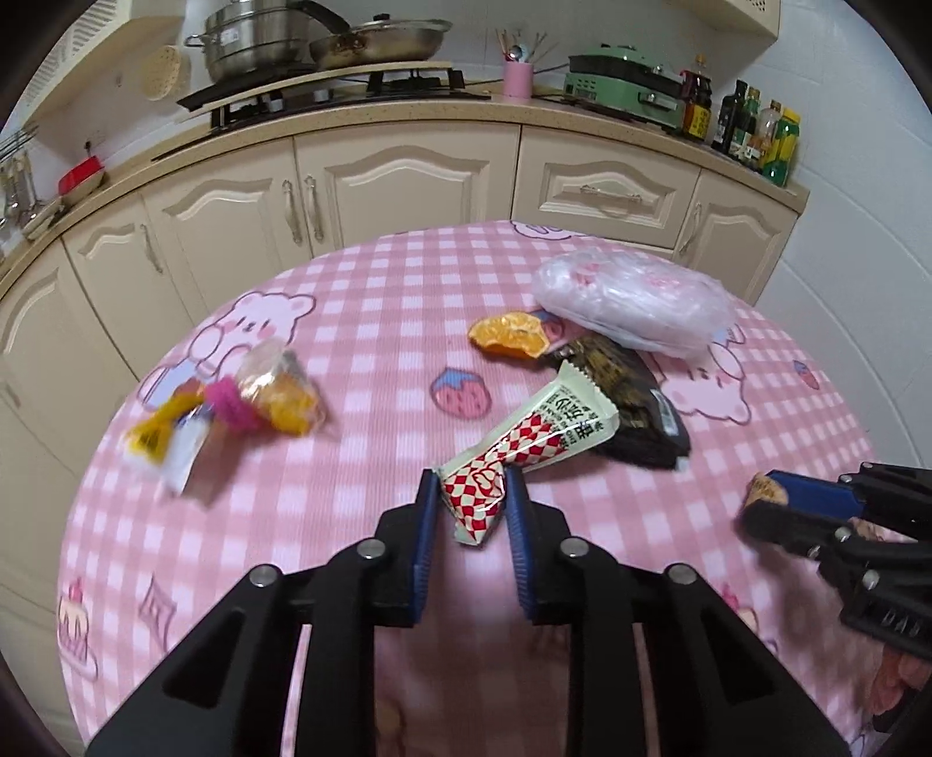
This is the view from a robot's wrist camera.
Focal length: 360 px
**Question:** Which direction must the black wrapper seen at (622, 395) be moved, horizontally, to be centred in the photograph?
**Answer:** left

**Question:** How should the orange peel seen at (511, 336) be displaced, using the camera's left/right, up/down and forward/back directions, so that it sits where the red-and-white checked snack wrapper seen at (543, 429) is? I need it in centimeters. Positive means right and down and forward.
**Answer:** [0.5, 4.0, -5.1]

